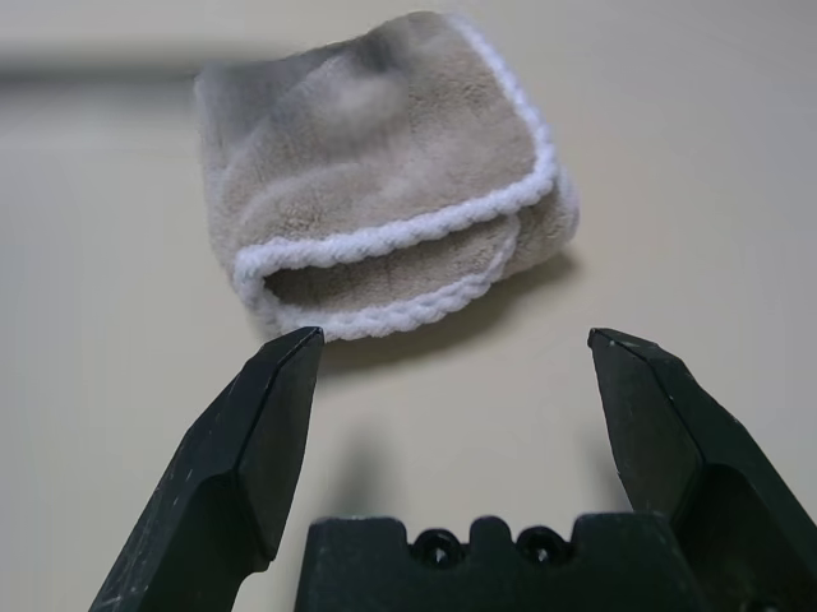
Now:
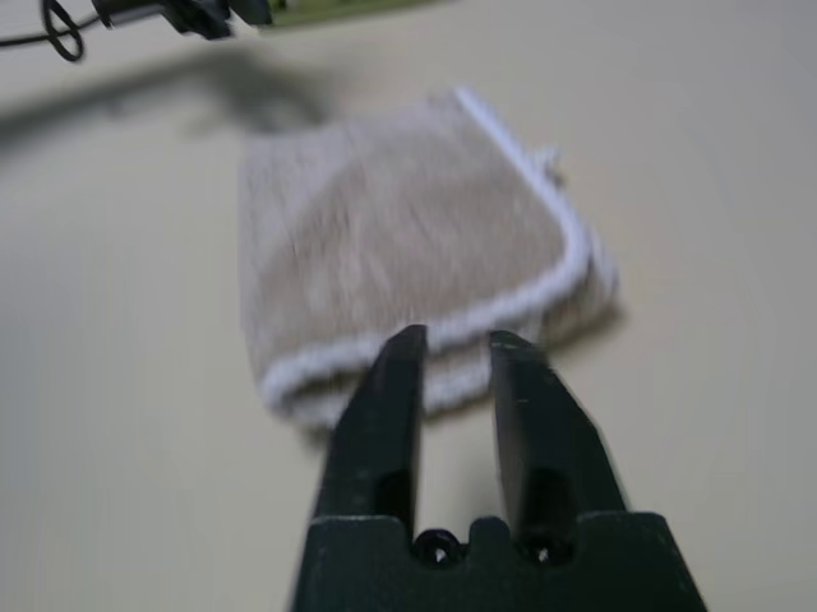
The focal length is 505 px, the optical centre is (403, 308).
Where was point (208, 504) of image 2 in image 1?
[167, 416]
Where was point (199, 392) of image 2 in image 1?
[154, 309]
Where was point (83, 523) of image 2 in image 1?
[19, 433]
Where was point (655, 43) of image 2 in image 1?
[600, 42]
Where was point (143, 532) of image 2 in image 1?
[92, 442]
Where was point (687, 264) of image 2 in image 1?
[635, 224]
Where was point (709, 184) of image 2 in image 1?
[651, 160]
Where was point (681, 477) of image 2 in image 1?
hidden
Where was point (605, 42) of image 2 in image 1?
[556, 35]
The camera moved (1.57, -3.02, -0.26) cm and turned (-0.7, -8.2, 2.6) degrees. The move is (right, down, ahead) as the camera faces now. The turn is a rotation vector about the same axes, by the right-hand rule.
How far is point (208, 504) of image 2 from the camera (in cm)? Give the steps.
Match in image 1: (167, 416)
Lens distortion: small
With the camera's turn undone = (167, 416) rotated by (0.7, 8.2, -2.6) degrees = (255, 412)
Parallax in y = 412 - 504 = -92 px
Pixels from centre = 412 - 308 = 104 px
Depth = (focal length · move down - pixels from centre · move ahead) / parallax = (505 · (-3.02) - 104 · (-0.26)) / (-92) = (-1525.1 - (-27.04)) / (-92) = -1498.06 / (-92) = 16.3 cm
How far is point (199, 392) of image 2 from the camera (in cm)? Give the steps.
Match in image 1: (154, 309)
Lens distortion: small
With the camera's turn undone = (154, 309) rotated by (0.7, 8.2, -2.6) degrees = (239, 312)
Parallax in y = 312 - 392 = -80 px
Pixels from centre = 312 - 308 = 4 px
Depth = (focal length · move down - pixels from centre · move ahead) / parallax = (505 · (-3.02) - 4 · (-0.26)) / (-80) = (-1525.1 - (-1.04)) / (-80) = -1524.06 / (-80) = 19.1 cm
